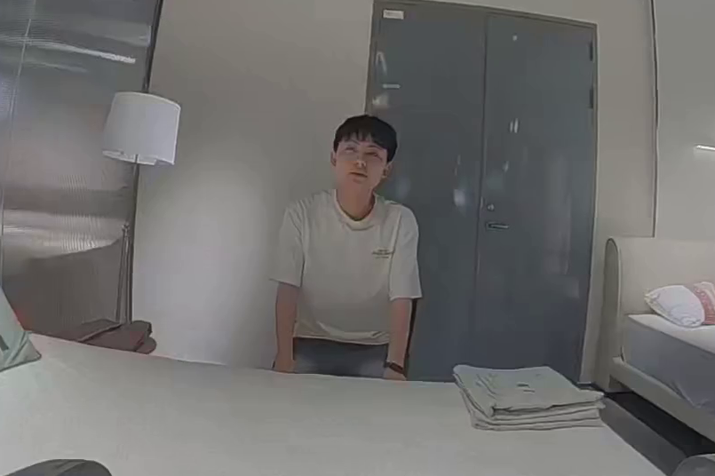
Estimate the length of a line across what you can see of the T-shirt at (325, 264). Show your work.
Physical size ≈ 43.2 cm
Endpoints: (275, 259), (417, 275)
Size in pixels = √((417 − 275)² + (275 − 259)²) = 143 px
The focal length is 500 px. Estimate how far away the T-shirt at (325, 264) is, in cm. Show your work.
Distance from the camera = focal length × physical size ÷ size in pixels = 500 × 43.2 ÷ 143 = 151.0 cm
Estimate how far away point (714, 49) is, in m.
3.007
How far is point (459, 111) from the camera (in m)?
2.920
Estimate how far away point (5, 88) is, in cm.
153.9
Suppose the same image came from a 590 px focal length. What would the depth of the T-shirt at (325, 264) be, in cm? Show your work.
Distance from the camera = focal length × physical size ÷ size in pixels = 590 × 43.2 ÷ 143 = 178.2 cm
